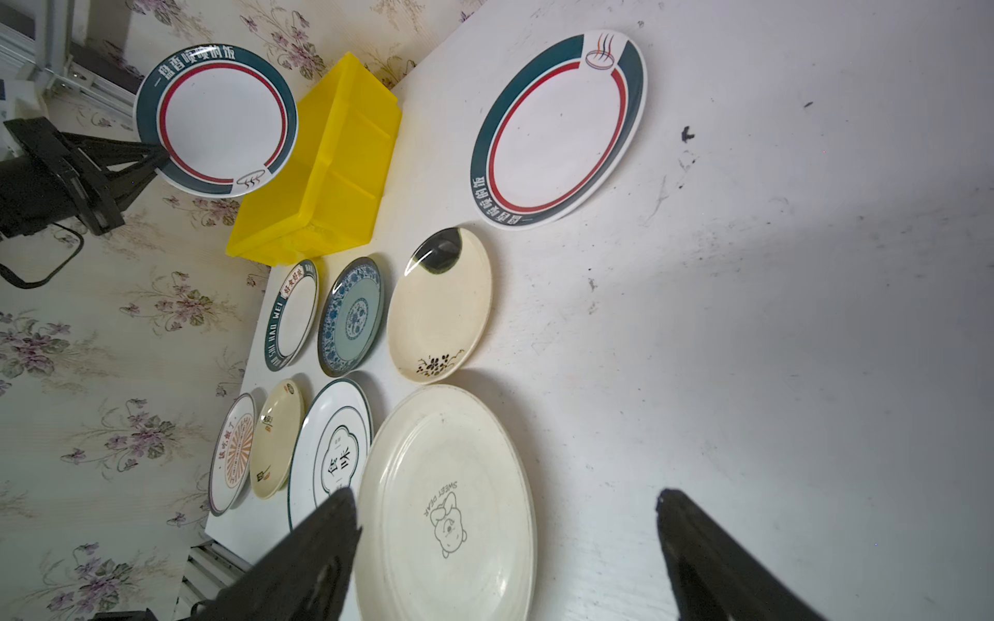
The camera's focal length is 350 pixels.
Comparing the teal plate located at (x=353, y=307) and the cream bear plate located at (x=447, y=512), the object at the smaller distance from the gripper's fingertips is the cream bear plate.
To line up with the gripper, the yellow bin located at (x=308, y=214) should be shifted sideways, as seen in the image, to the right.
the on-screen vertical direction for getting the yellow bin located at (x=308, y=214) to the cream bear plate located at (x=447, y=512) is down
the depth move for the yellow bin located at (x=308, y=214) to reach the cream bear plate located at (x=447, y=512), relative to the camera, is closer
